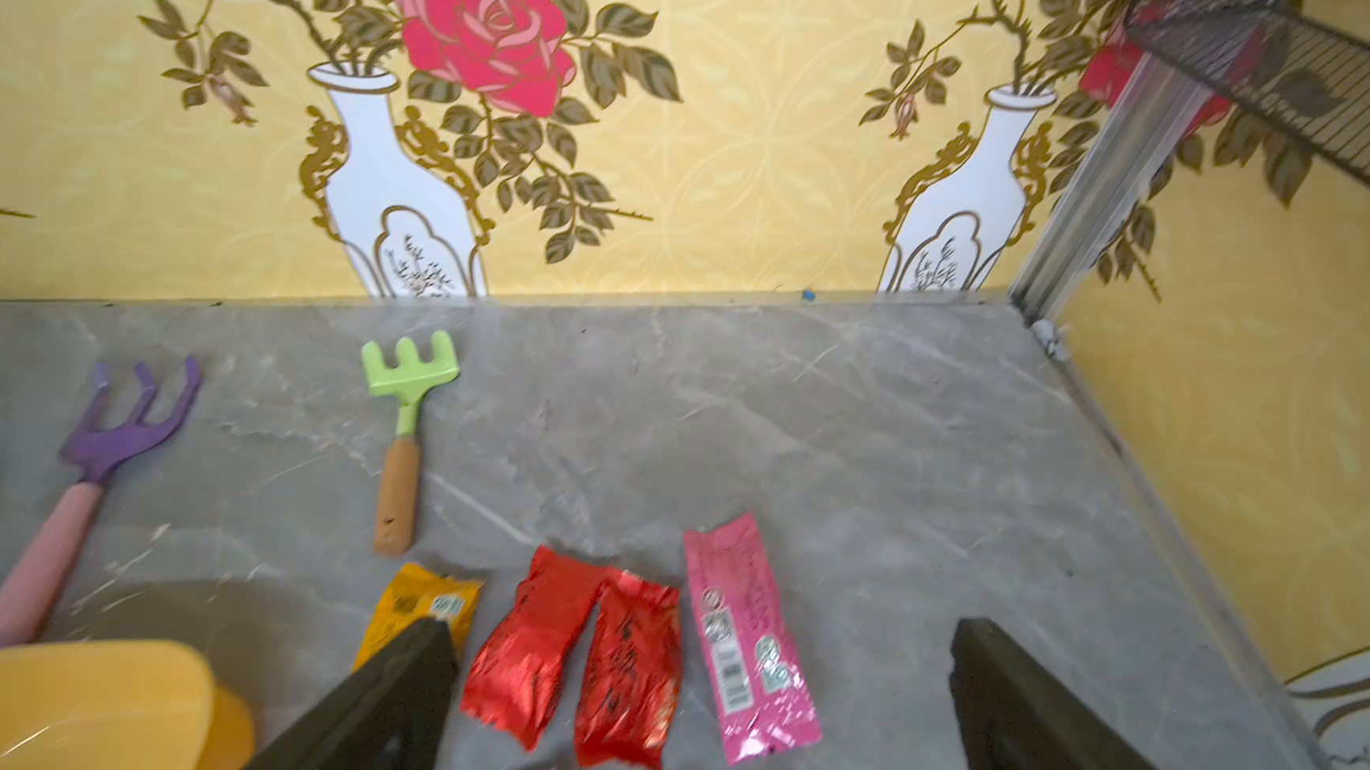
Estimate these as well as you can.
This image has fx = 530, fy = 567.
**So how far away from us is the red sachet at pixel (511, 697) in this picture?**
312 mm

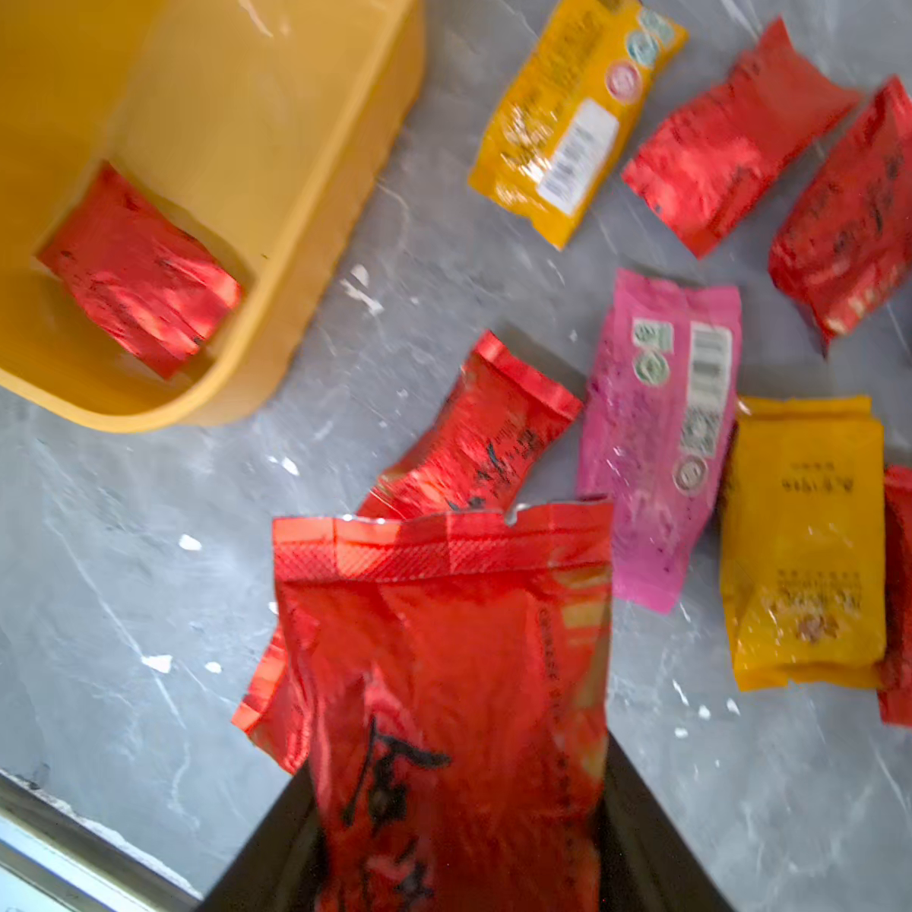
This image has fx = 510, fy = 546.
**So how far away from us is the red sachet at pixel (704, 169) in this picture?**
227 mm

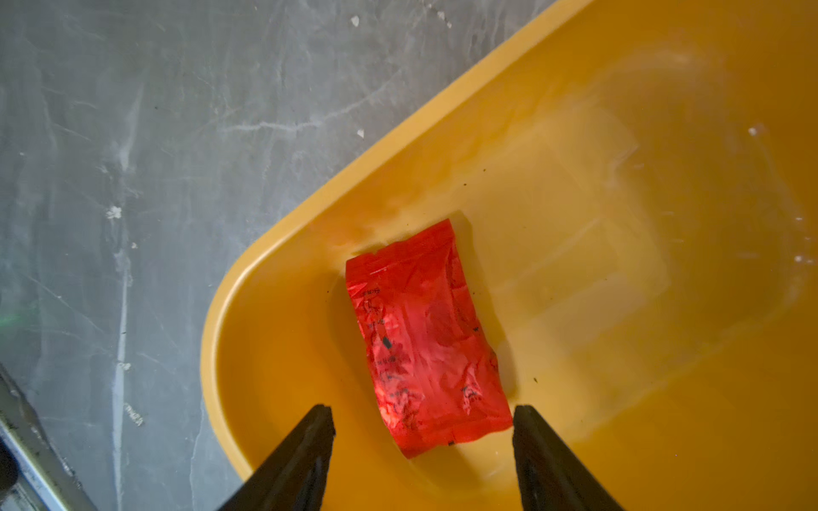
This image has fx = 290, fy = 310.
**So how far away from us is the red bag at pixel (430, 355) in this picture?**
123 mm

